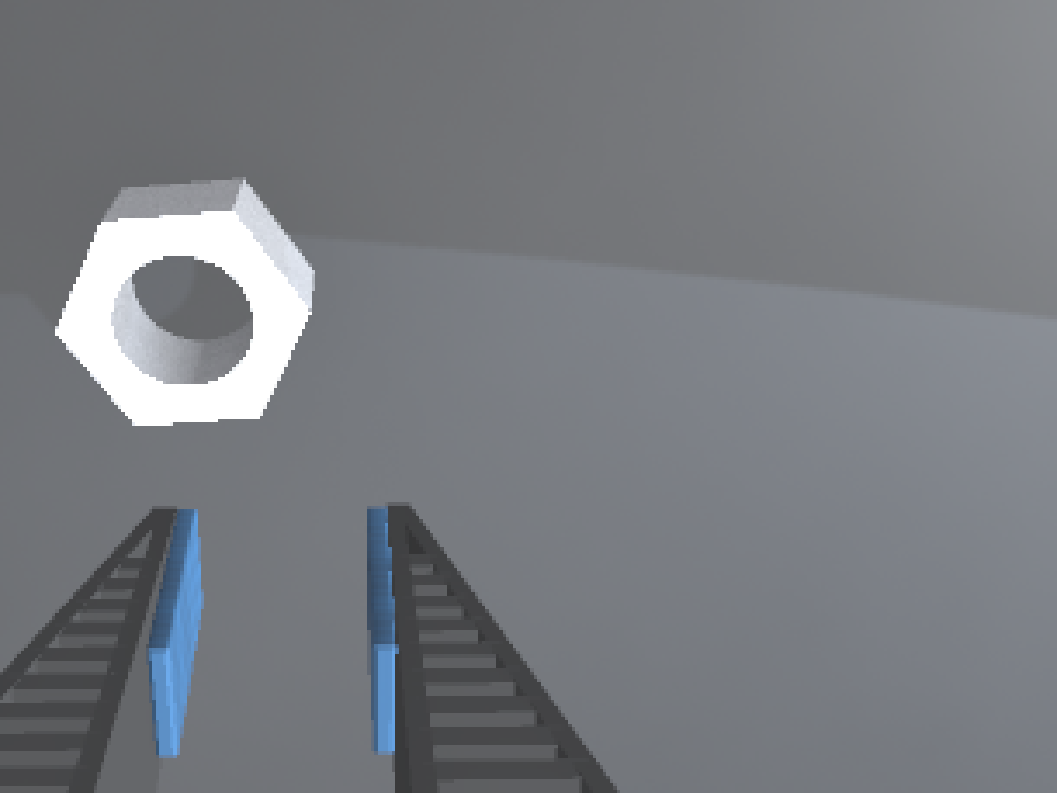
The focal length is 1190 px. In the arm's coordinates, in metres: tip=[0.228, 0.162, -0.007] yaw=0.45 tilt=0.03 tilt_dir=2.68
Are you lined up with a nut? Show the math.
Nut: at (164, 358)
Where the gripper would land: (308, 317)
Gap right in the image ~ -0.025 m
Gap up in the image ~ -0.004 m
Image right, in the arm's axes = (cos(yaw), sin(yaw)) = (cos(0.45), sin(0.45)) = (0.900, 0.435)
Image up, in the arm's axes = (-sin(yaw), cos(yaw)) = (-0.435, 0.900)
Move = gap right * image right + gap up * image up = -0.025 * (0.900, 0.435) + (-0.004) * (-0.435, 0.900) = (-0.021, -0.014) m
Target = tip + move = (0.228, 0.162) + (-0.021, -0.014) = (0.207, 0.148) m
Length of the move = sqrt((-0.021)**2 + (-0.014)**2) = 0.025 m
Lined up (within 0.02 m)? 0.025 >= 0.02, so no
